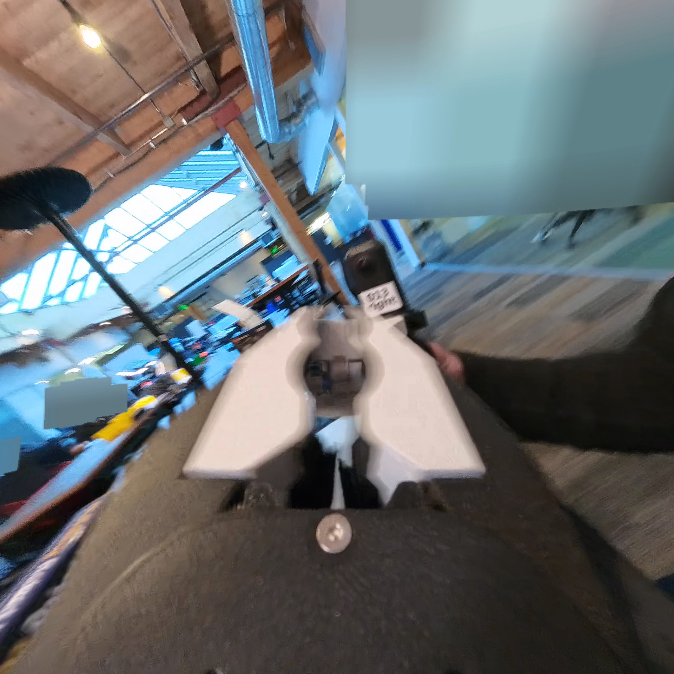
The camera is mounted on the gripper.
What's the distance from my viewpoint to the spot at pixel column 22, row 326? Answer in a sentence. That's 485.4 cm.
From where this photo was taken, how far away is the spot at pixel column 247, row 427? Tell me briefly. Close to 7.2 cm.
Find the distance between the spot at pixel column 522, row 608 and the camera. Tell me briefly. About 4.1 cm.
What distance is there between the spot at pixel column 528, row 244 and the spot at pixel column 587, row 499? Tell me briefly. Straight line: 269.0 cm.
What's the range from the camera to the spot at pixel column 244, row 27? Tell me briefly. Somewhere near 207.1 cm.
